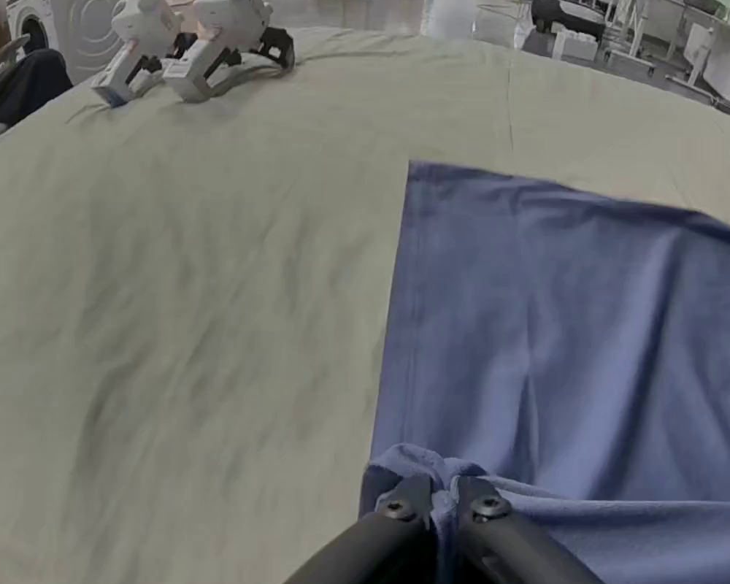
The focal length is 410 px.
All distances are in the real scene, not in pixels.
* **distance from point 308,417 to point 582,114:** 580 millimetres
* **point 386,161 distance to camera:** 404 millimetres
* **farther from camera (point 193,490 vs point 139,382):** point 139,382
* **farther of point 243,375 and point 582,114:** point 582,114
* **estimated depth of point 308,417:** 219 millimetres
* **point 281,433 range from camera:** 213 millimetres
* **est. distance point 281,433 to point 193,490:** 58 millimetres
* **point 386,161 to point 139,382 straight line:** 299 millimetres
